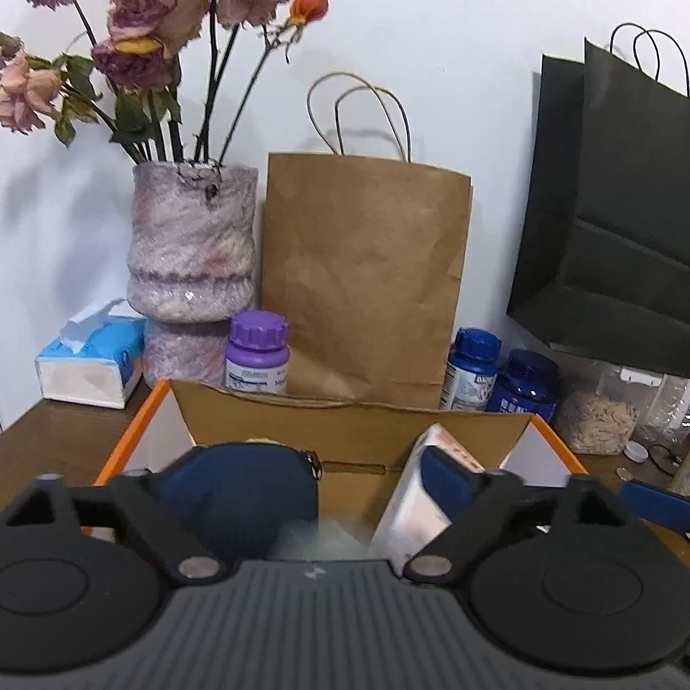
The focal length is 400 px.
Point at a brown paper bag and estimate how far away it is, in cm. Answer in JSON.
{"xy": [364, 240], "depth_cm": 35.8}
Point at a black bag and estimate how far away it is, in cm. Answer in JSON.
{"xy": [630, 233], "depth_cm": 28.4}
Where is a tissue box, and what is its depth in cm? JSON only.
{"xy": [102, 374], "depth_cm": 34.9}
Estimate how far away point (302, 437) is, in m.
0.32
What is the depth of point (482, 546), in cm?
6.4
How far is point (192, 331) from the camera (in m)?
0.37
